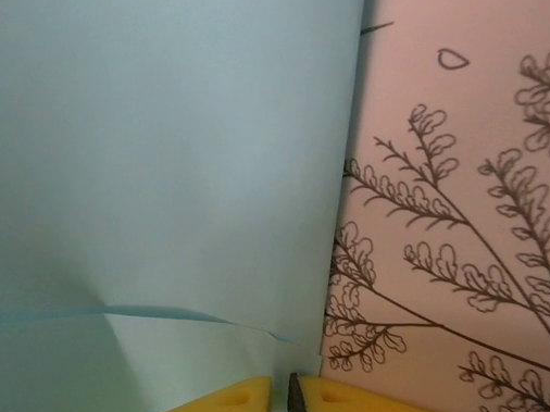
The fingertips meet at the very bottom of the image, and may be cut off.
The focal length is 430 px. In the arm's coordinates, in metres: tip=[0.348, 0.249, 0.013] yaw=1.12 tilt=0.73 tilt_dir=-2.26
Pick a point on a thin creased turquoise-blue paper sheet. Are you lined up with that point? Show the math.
Thin creased turquoise-blue paper sheet: at (139, 129)
Where the gripper would land if lowered vertically: (286, 394)
Error right in the image ≈ -0.022 m
Error up in the image ≈ 0.056 m
Image right, in the arm's axes = (cos(yaw), sin(yaw)) = (cos(1.12), sin(1.12)) = (0.436, 0.900)
Image up, in the arm's axes = (-sin(yaw), cos(yaw)) = (-0.900, 0.436)
Move = error right · image right + error up · image up = -0.022 · (0.436, 0.900) + 0.056 · (-0.900, 0.436) = (-0.060, 0.005) m
Target = tip + move = (0.348, 0.249) + (-0.060, 0.005) = (0.288, 0.254) m
Distance to move = √((-0.060)² + 0.005²) = 0.060 m
Lined up (within 0.02 m)? 0.060 ≥ 0.02, so no
